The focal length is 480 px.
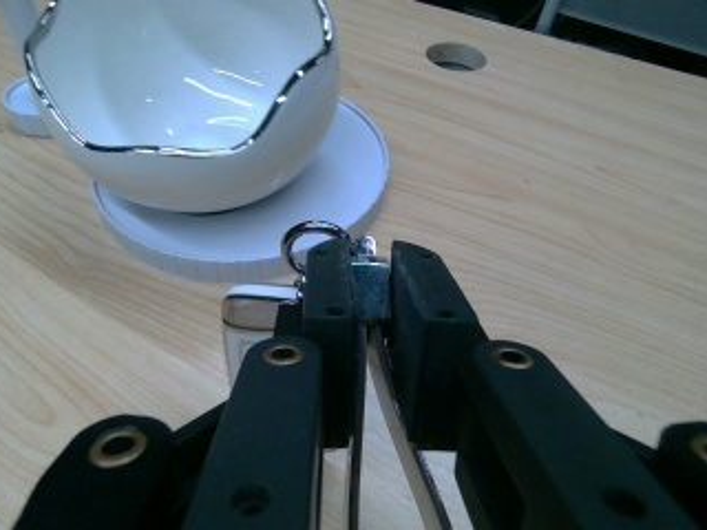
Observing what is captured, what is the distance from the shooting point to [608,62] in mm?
411

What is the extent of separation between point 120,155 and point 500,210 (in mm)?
202

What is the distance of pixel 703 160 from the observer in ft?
1.085

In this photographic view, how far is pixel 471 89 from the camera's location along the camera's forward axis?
1.207 feet

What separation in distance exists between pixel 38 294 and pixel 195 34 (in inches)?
6.15

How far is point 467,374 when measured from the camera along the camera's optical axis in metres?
0.075

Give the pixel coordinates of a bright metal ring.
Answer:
(310, 237)

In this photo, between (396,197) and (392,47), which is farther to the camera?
(392,47)

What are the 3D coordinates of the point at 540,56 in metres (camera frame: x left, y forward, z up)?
(-0.157, 0.410, 0.176)

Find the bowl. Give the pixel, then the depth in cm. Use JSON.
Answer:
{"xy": [184, 109], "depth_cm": 25.5}

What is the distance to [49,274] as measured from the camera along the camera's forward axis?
22.7 centimetres

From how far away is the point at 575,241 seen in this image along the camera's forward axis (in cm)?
27.1

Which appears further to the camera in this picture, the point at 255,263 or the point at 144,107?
the point at 144,107

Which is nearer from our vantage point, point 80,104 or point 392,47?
point 80,104

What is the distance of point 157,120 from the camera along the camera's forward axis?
0.812 feet

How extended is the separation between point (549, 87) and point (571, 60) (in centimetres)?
5.5

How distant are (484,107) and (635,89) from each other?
5.25 inches

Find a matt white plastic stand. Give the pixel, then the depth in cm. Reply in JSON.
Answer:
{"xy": [350, 175], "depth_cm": 27.1}

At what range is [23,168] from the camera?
0.275 m

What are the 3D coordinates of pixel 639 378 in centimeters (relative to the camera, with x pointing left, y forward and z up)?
(-12.7, 21.8, -5.1)
